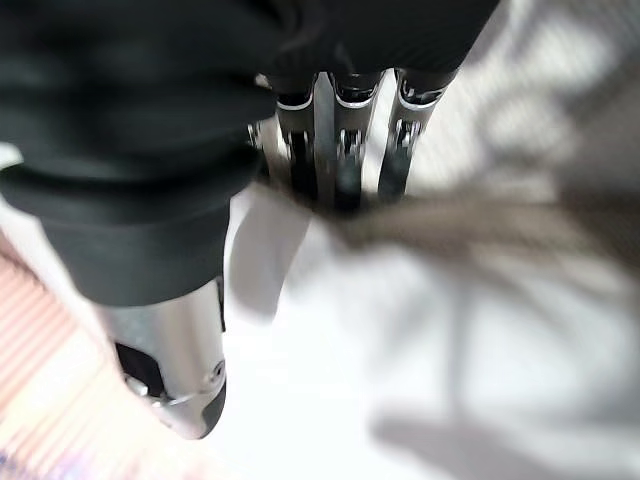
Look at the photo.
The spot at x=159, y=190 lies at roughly 6.3 cm from the camera.
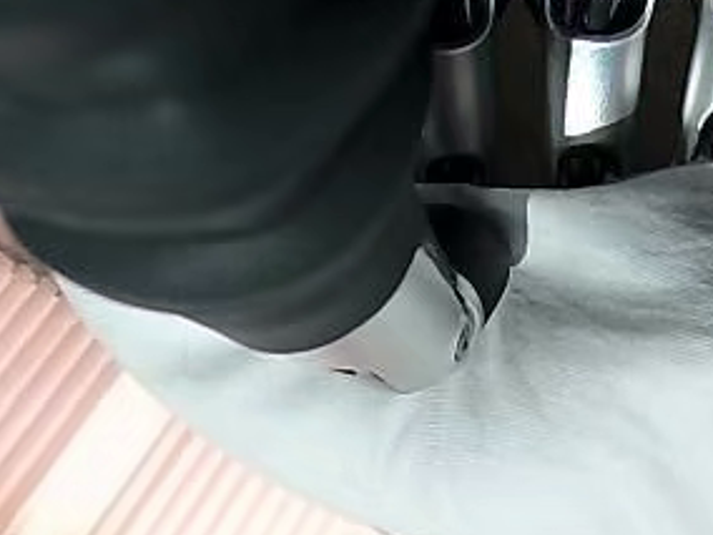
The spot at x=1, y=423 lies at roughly 127.6 cm from the camera.
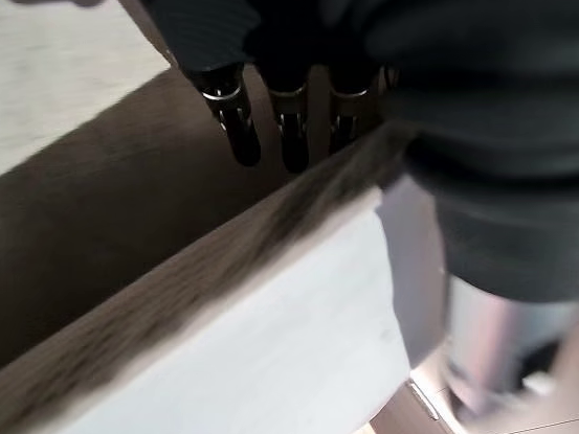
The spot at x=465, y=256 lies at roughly 8.6 cm from the camera.
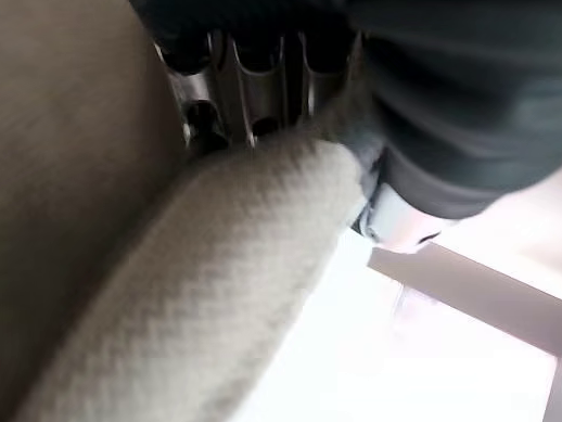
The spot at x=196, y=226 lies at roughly 9.2 cm from the camera.
